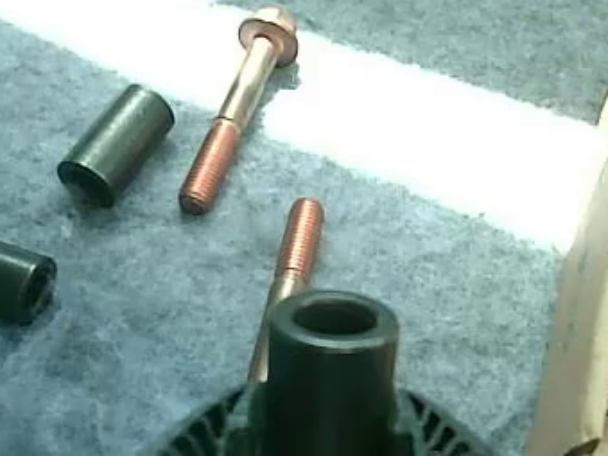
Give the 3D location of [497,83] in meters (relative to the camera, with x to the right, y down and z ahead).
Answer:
(0.065, -0.048, 0.268)

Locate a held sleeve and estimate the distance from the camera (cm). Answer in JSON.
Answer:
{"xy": [327, 365], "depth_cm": 11.0}

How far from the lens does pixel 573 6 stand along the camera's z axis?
0.965ft

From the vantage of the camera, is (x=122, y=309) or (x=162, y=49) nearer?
(x=122, y=309)

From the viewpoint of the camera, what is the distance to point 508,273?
0.223 meters

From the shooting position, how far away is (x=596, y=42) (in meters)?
0.283

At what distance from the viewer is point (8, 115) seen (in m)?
0.248

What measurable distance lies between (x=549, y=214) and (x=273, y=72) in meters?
0.099

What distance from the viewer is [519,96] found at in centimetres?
26.5

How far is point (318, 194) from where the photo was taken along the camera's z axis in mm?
237

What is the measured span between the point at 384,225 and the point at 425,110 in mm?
49

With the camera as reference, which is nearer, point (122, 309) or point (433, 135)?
point (122, 309)

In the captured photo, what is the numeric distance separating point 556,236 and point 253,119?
0.323 ft

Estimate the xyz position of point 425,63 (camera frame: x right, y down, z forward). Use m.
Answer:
(0.041, -0.055, 0.271)

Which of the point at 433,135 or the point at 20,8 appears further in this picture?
the point at 20,8

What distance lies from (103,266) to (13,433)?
1.90 inches

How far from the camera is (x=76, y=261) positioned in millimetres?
219

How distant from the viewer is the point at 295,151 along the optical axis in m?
0.246
